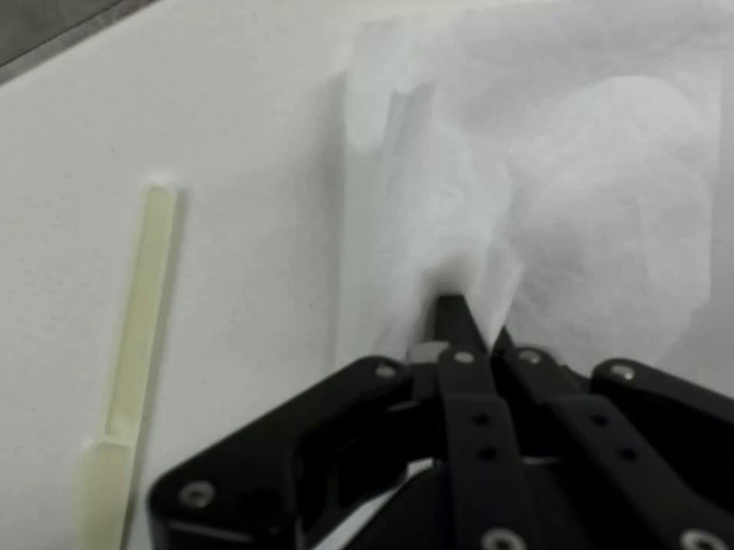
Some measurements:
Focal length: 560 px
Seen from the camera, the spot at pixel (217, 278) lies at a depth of 16.0 cm.
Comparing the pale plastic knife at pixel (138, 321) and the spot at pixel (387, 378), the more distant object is the pale plastic knife at pixel (138, 321).
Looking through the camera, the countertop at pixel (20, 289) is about 15.6 cm away.
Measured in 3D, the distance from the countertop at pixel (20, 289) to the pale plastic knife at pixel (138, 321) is 3.3 cm.
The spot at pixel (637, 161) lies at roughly 15.7 cm from the camera.
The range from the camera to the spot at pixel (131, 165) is 14.9 cm.
